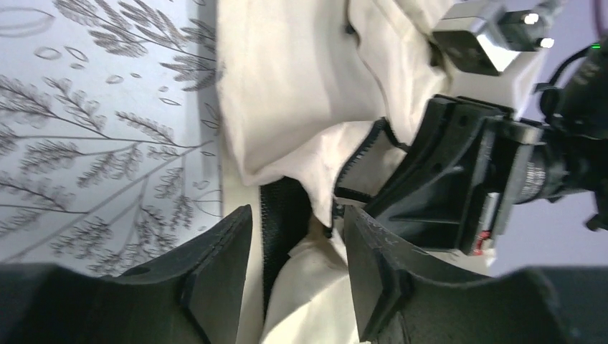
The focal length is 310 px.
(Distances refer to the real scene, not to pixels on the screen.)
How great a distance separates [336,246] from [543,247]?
2.413ft

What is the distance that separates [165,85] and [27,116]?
0.172 ft

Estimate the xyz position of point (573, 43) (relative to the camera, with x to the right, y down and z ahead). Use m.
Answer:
(0.552, -0.272, 0.629)

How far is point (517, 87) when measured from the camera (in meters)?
0.184

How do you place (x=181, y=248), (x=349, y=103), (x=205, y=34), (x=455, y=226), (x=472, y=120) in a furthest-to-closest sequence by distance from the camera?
(x=349, y=103) > (x=455, y=226) > (x=472, y=120) > (x=205, y=34) > (x=181, y=248)

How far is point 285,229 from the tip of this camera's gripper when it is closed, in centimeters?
5.5

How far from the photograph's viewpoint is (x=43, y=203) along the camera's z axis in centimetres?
10.5

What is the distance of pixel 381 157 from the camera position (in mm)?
289

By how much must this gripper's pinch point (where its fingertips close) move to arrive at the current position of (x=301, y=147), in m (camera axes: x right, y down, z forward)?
(0.000, -0.035, 0.030)

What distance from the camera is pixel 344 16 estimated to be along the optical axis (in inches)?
9.95

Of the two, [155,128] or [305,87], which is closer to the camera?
[155,128]

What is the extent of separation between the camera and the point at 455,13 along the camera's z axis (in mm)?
190

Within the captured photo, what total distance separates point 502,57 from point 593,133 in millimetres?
85

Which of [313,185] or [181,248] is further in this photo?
[313,185]

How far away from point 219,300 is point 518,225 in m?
0.830

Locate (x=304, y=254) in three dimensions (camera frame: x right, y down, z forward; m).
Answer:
(-0.001, 0.050, 0.196)

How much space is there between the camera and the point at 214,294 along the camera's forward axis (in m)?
0.075

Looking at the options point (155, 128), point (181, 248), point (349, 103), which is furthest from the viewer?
point (349, 103)

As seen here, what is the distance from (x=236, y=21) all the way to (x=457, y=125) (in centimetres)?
14.6

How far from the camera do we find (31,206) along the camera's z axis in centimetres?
10.2

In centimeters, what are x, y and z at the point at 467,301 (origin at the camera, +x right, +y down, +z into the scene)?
(2.2, 1.7, 4.1)

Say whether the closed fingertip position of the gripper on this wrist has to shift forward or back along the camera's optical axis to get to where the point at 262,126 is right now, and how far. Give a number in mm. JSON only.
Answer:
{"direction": "forward", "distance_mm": 38}

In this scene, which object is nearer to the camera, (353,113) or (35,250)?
(35,250)

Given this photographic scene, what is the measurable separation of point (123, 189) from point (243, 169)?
0.063 m

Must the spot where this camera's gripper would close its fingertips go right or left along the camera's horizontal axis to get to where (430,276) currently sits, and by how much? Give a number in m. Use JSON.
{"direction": "right", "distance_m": 0.030}

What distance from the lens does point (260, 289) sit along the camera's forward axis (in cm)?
18.2

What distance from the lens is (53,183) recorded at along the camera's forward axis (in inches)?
4.21
